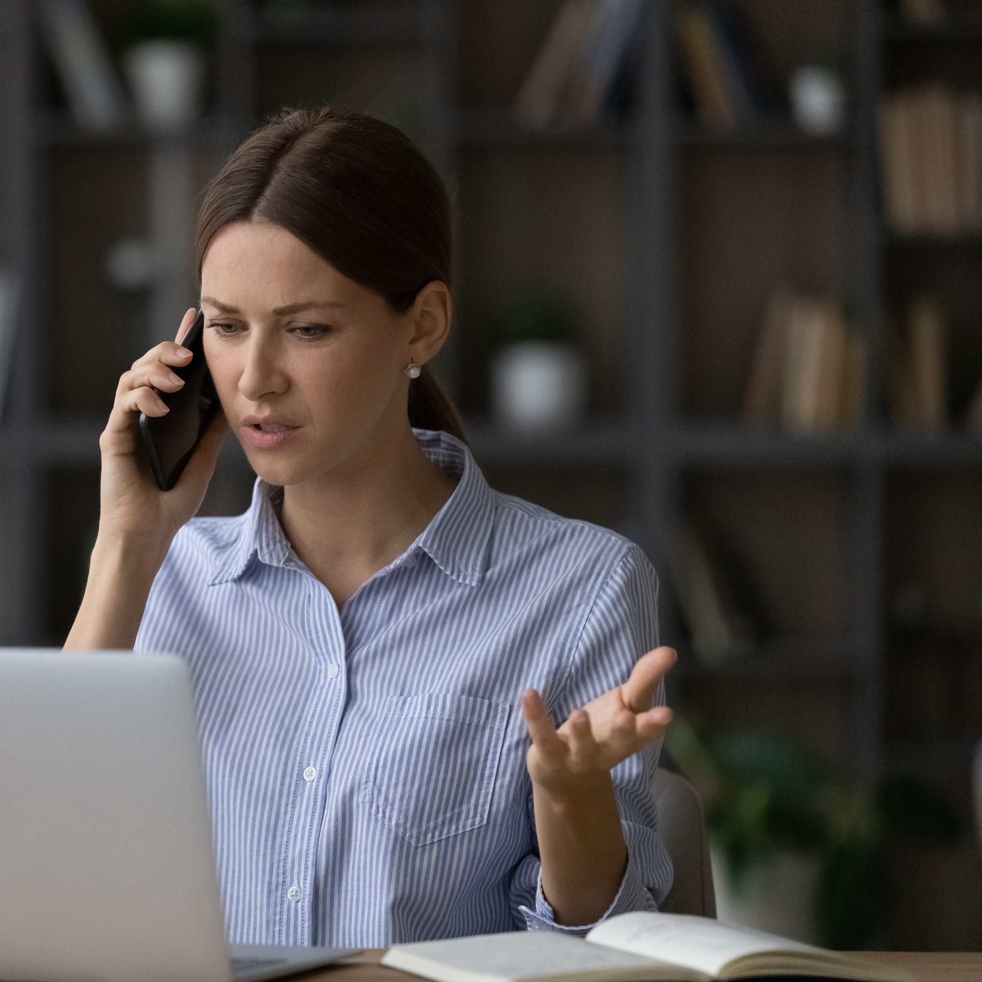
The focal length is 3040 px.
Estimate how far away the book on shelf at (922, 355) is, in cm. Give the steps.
Edge pixels: (921, 295), (921, 432)
Physical size ≈ 31.0 cm
Apparent size = 432 - 295 = 137 px
Distance = focal length × physical size / apparent size = 3040 × 31.0 / 137 = 687.9 cm
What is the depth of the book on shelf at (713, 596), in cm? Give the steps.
Edge pixels: (676, 530), (748, 652)
Physical size ≈ 32.6 cm
Apparent size = √((748 - 676)² + (652 - 530)²) = 142 px
Distance = focal length × physical size / apparent size = 3040 × 32.6 / 142 = 697.9 cm
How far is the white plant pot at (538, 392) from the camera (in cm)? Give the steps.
Edge pixels: (491, 386), (586, 386)
Physical size ≈ 21.6 cm
Apparent size = 586 - 491 = 95 px
Distance = focal length × physical size / apparent size = 3040 × 21.6 / 95 = 691.2 cm
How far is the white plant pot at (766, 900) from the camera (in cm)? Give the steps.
Edge pixels: (714, 892), (817, 892)
Physical size ≈ 19.2 cm
Apparent size = 817 - 714 = 103 px
Distance = focal length × physical size / apparent size = 3040 × 19.2 / 103 = 566.7 cm
